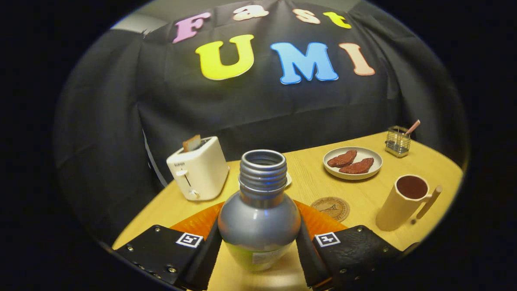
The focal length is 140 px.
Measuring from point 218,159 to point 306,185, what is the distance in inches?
11.14

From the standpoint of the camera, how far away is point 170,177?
29.87 inches

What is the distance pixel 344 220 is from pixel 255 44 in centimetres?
85.0

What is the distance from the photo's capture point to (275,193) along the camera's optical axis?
88mm

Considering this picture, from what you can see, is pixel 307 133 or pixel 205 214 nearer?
pixel 205 214

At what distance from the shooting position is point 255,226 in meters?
0.082

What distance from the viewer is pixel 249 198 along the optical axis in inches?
3.51

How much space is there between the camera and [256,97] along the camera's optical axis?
616 millimetres

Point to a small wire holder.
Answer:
(397, 141)

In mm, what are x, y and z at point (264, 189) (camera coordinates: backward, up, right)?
(-84, -31, 3)

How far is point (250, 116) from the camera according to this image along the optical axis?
0.641 meters

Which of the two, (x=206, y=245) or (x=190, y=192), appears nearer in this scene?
(x=206, y=245)

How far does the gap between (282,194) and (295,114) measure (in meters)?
0.602

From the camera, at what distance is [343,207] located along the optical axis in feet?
0.807

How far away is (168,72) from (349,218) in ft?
3.258

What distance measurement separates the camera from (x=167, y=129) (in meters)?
0.656

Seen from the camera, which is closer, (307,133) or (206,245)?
(206,245)

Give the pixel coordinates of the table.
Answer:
(364, 193)

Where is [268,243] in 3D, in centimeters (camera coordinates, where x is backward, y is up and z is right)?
(-7.8, -8.0, 0.7)
